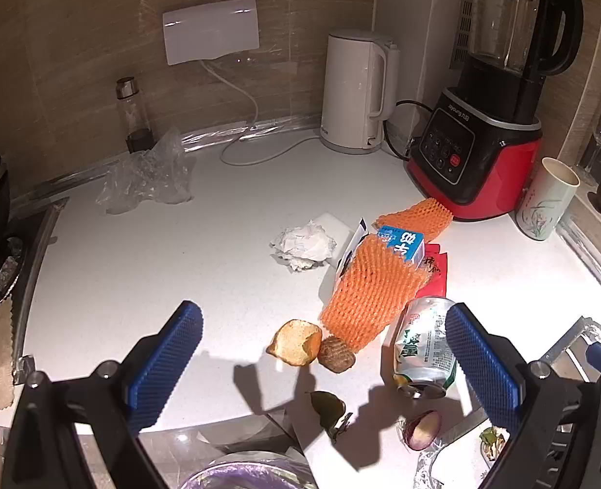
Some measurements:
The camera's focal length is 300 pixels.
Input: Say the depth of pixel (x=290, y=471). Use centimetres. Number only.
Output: 34.8
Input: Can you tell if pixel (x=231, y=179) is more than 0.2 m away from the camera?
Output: Yes
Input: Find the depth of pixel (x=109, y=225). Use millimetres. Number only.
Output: 491
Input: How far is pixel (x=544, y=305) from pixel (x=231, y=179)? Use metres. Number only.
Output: 0.607
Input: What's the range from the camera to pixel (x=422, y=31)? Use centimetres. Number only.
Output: 42.0
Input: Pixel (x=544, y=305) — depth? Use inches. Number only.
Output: 13.6
